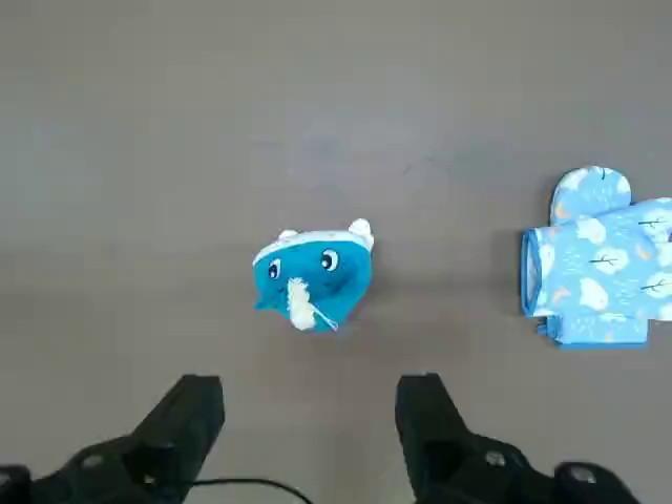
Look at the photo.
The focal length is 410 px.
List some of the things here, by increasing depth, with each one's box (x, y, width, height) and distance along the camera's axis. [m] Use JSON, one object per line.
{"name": "blue plush toy", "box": [253, 218, 121, 114], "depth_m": 0.434}
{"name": "blue patterned oven mitt", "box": [521, 167, 151, 181], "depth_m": 0.553}

